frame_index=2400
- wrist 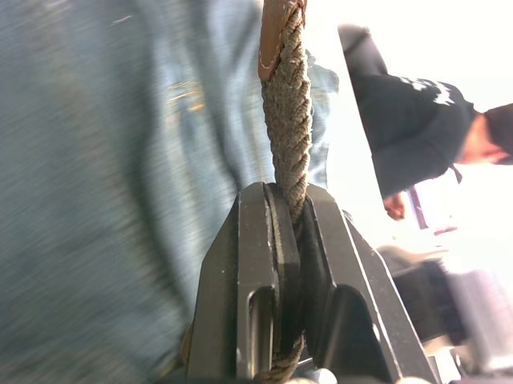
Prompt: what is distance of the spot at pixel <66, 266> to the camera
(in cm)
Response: approximately 11.8 cm

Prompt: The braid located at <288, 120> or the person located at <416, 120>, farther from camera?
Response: the person

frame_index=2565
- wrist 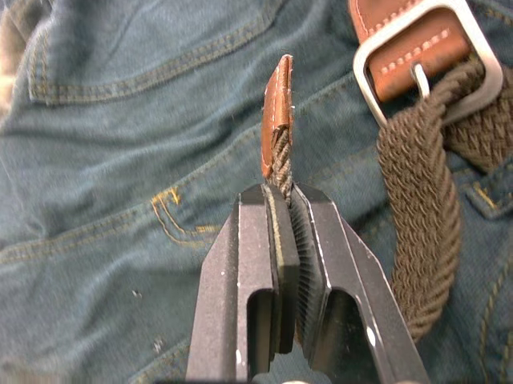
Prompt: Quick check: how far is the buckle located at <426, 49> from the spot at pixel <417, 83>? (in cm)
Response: approximately 1.2 cm

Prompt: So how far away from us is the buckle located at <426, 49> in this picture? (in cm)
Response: approximately 11.1 cm

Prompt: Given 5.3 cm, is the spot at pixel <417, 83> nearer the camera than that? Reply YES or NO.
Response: NO

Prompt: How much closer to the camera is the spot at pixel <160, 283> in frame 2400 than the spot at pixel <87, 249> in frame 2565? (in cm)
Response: 4.5 cm

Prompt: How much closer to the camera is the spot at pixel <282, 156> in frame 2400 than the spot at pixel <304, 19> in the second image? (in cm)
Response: 8.0 cm

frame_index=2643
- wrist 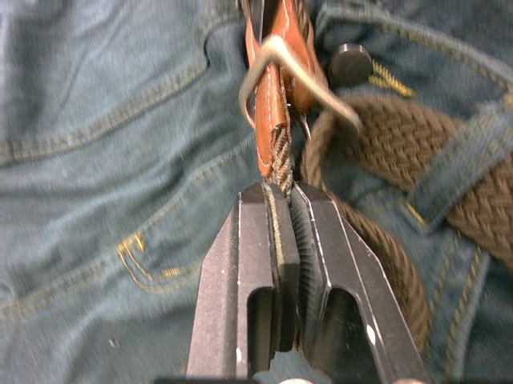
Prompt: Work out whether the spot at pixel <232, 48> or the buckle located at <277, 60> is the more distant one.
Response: the spot at pixel <232, 48>

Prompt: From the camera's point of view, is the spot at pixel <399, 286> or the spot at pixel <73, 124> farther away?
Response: the spot at pixel <73, 124>

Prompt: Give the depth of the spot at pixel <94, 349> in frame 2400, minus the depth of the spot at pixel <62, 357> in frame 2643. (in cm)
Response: -6.4 cm

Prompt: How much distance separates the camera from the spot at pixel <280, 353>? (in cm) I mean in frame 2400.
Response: approximately 6.6 cm

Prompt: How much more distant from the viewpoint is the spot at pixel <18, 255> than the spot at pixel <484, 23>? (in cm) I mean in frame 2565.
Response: approximately 8.8 cm

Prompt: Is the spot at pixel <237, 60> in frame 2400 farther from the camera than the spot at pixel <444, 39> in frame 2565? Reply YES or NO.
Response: YES

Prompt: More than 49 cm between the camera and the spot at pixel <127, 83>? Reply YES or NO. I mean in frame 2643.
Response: NO

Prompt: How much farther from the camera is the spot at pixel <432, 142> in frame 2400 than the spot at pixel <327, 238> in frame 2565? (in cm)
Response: 77.5 cm

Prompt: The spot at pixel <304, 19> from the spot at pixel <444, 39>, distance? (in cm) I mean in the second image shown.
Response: approximately 7.3 cm

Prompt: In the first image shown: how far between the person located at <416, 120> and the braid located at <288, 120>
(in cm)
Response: approximately 89.7 cm

